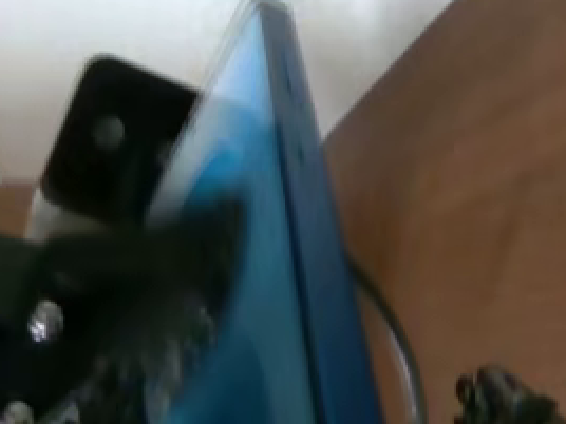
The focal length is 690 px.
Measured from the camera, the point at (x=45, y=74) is 60 centimeters away.
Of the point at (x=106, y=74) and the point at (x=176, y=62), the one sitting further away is the point at (x=176, y=62).
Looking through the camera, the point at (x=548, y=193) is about 41 centimeters away.
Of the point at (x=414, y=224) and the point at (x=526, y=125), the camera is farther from the point at (x=414, y=224).
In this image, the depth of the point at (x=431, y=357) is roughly 55 centimeters.
